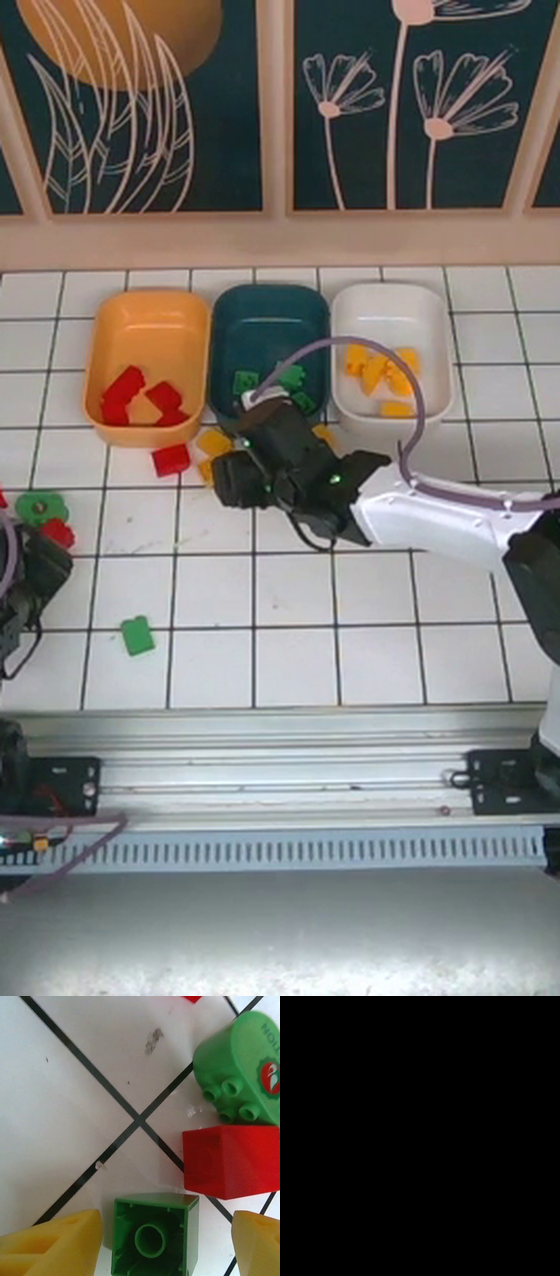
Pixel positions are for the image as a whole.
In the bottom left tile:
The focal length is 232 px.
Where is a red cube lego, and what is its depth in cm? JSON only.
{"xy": [233, 1161], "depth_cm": 9.9}
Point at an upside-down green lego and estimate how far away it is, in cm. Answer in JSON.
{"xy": [152, 1240], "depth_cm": 9.3}
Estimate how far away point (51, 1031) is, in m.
0.10
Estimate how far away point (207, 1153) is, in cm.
10.6
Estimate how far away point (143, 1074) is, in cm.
11.7
